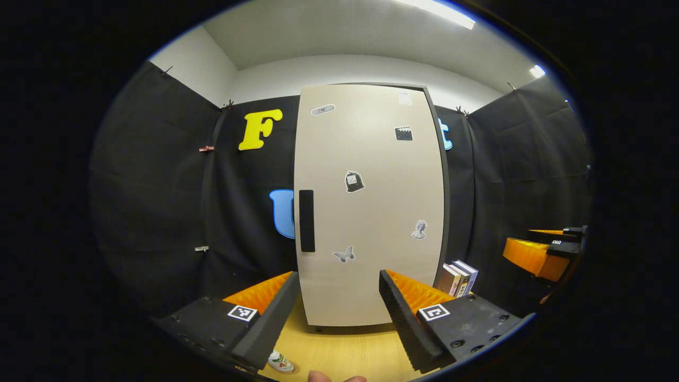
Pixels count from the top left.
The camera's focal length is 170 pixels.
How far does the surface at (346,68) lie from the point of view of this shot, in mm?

1001 mm.

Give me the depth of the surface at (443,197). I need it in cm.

35.7 cm.

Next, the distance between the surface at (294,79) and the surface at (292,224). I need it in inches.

48.1 in.

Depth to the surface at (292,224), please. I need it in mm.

860 mm.

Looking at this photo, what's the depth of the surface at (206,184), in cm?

84.2 cm.

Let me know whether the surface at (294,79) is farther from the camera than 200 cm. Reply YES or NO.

NO.

